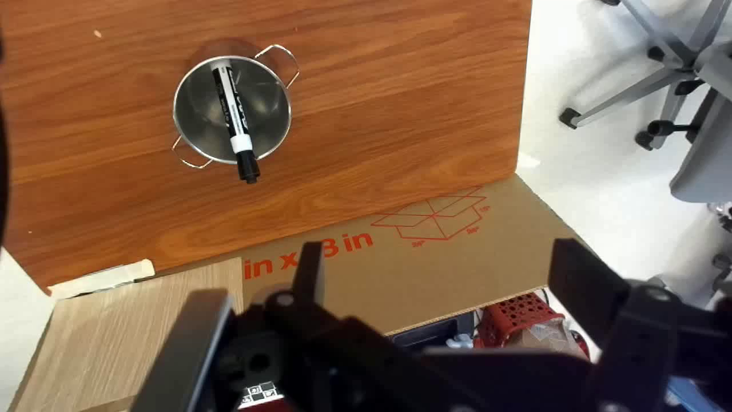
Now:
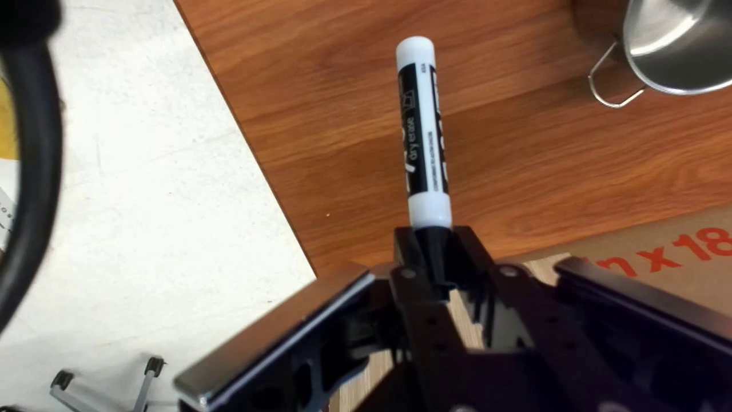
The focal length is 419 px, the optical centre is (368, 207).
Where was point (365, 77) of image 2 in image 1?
[33, 131]
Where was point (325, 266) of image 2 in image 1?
[35, 274]
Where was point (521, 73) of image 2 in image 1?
[163, 134]
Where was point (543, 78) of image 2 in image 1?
hidden
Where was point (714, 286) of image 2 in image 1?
hidden
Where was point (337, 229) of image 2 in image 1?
[40, 244]
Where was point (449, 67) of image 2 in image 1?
[104, 128]
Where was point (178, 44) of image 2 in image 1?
out of view
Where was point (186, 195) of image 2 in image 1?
out of view
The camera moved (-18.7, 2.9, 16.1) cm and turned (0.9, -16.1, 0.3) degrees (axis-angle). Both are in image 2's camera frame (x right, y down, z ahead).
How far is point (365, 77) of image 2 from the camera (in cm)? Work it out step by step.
Match in image 1: (33, 131)
Lens distortion: small
With the camera's turn undone = (33, 131) rotated by (-0.9, 16.1, -0.3) degrees = (194, 150)
Shift in x = 194 − 365 = -171 px
Pixels from centre = 194 − 368 = -174 px
Depth = (focal length × move right − pixels from centre × move ahead) / shift = (419 × (-18.7) − (-174) × 16.1) / (-171) = (-7835.3 − (-2801.4)) / (-171) = -5033.9 / (-171) = 29.4 cm
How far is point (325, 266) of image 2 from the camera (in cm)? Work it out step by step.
Match in image 1: (35, 274)
Lens distortion: small
With the camera's turn undone = (35, 274) rotated by (-0.9, 16.1, -0.3) degrees = (195, 271)
Shift in x = 195 − 325 = -130 px
Pixels from centre = 195 − 368 = -173 px
Depth = (focal length × move right − pixels from centre × move ahead) / shift = (419 × (-18.7) − (-173) × 16.1) / (-130) = (-7835.3 − (-2785.3)) / (-130) = -5050 / (-130) = 38.8 cm
